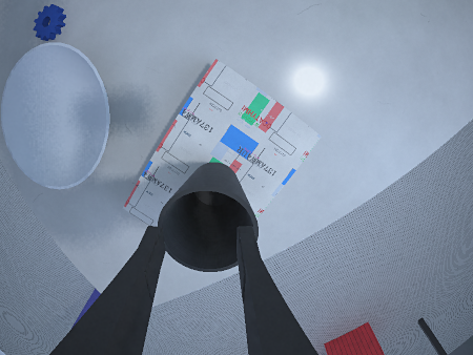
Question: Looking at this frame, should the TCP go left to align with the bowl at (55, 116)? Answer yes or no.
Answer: yes

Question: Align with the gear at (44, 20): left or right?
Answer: left

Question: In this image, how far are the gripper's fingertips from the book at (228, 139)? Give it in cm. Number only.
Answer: 11.4

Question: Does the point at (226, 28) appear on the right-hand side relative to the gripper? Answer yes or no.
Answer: yes

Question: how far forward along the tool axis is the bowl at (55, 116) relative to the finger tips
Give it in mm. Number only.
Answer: 136

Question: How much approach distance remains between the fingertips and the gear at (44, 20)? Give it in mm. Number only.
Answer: 132

